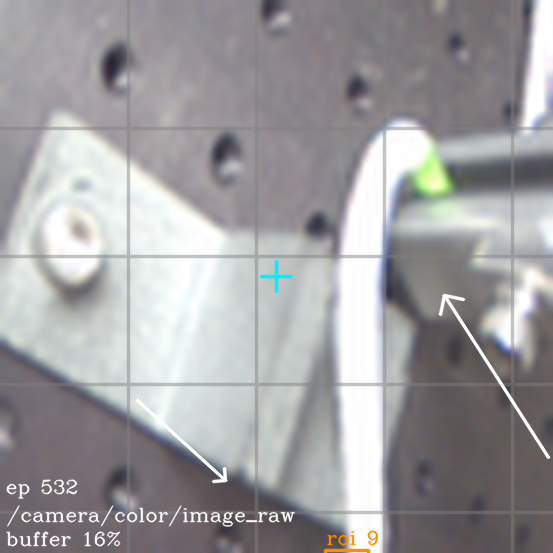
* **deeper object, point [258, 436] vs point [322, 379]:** point [322, 379]
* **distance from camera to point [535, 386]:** 19.8 cm
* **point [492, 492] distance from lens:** 18.8 cm
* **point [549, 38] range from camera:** 19.1 cm
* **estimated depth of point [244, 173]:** 13.7 cm
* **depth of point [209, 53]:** 13.1 cm
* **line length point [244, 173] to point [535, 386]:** 10.5 cm
